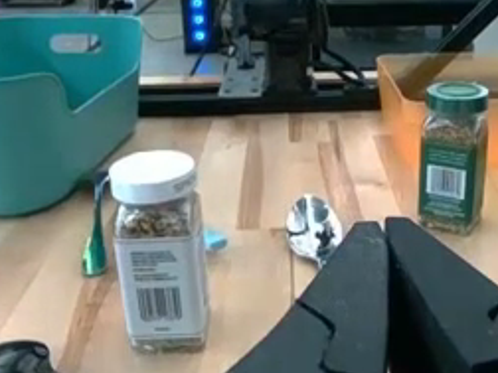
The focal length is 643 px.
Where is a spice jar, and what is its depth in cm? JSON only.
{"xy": [157, 247], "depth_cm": 33.6}
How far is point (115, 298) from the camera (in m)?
0.41
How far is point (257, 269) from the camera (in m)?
0.44
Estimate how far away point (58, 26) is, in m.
0.71
